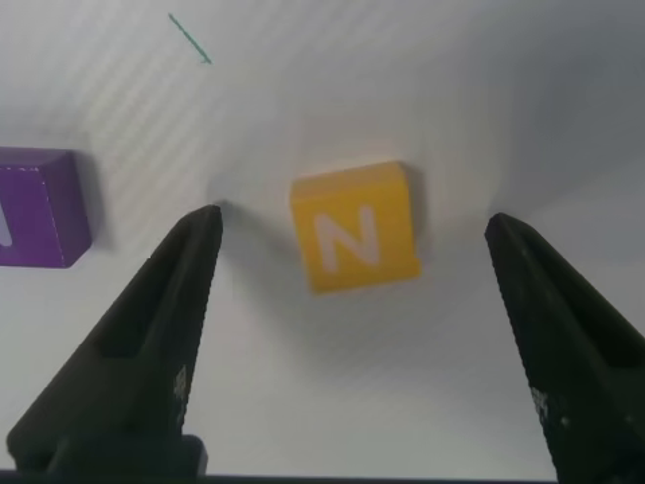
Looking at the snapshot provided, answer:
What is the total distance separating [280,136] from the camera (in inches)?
4.46

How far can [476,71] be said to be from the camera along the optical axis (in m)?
0.107

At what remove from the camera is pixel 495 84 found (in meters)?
0.108

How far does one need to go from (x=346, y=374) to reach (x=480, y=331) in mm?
47

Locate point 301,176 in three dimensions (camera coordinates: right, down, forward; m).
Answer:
(-0.006, -0.018, 0.118)

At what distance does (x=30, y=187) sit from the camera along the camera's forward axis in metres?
0.103

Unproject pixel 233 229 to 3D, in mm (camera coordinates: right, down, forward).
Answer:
(-26, -4, 125)

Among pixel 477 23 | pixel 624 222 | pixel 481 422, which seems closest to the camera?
pixel 477 23

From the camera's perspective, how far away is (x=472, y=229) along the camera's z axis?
0.125 m

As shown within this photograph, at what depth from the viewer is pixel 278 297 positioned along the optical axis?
0.443 feet

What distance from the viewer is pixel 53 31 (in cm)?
10.2

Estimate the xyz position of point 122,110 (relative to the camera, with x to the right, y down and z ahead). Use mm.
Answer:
(-51, -33, 110)

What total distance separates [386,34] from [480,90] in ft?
0.090

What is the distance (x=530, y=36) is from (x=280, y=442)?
153 millimetres

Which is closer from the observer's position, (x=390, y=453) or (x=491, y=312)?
(x=491, y=312)

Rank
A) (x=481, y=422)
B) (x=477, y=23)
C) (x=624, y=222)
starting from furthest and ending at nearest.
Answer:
(x=481, y=422)
(x=624, y=222)
(x=477, y=23)

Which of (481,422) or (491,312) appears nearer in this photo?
(491,312)

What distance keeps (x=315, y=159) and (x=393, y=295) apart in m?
0.049

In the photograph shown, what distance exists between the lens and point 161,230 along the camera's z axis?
12.5cm

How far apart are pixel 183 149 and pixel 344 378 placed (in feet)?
0.298

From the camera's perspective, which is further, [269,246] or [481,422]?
[481,422]

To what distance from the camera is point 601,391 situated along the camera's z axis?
0.073 m

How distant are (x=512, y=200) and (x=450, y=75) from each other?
1.54 inches
